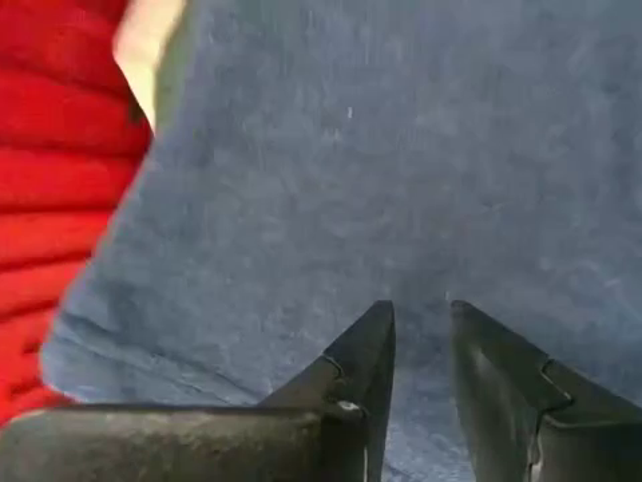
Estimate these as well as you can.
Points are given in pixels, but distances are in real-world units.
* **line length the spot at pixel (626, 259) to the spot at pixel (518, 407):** 6.7 cm
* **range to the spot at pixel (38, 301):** 25.6 cm
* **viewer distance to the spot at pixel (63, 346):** 11.8 cm
